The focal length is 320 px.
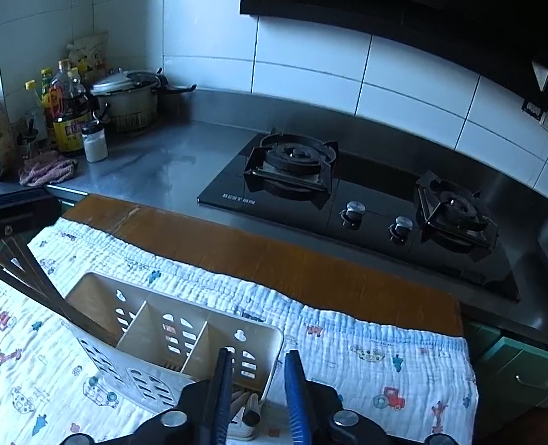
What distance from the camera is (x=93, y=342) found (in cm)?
21.9

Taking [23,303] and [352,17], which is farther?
[352,17]

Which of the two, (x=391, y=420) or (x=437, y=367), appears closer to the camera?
(x=391, y=420)

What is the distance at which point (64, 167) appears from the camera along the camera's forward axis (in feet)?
2.298

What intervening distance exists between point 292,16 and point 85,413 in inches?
37.61

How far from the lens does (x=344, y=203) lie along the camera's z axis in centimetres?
71.7

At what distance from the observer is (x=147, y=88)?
0.875m

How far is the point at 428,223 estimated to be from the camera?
0.686m

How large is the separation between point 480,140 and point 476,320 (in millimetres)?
587

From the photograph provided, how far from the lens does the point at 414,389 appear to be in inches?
13.74

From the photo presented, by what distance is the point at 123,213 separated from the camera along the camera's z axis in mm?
577

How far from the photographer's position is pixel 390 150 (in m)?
0.914

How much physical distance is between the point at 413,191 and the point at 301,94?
43.5cm

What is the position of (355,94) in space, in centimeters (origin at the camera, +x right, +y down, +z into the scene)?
(24.4, -38.9, 88.4)

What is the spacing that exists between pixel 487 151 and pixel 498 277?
44.7cm

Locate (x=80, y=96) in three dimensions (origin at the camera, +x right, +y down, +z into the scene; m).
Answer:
(-0.538, -0.392, 0.749)

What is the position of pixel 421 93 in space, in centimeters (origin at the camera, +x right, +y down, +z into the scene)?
(42.8, -39.2, 81.3)

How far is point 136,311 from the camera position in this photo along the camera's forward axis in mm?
282

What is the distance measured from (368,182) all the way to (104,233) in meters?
0.640

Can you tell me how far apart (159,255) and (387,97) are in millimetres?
768

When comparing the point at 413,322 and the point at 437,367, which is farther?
the point at 413,322

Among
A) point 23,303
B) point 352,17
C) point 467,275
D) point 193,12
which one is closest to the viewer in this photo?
point 23,303

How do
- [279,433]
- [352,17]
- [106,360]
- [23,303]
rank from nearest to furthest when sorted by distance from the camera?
[106,360]
[279,433]
[23,303]
[352,17]
